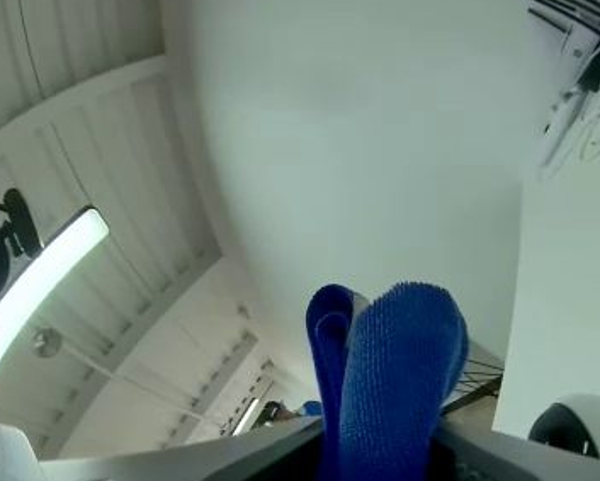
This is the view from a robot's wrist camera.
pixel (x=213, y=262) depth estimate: 2.44 meters
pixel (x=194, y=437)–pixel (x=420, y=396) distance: 4.27 meters
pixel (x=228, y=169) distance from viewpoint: 1.66 meters
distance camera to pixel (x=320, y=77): 0.96 meters
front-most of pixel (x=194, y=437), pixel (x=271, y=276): Pixel (x=271, y=276)
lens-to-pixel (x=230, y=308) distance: 3.18 meters
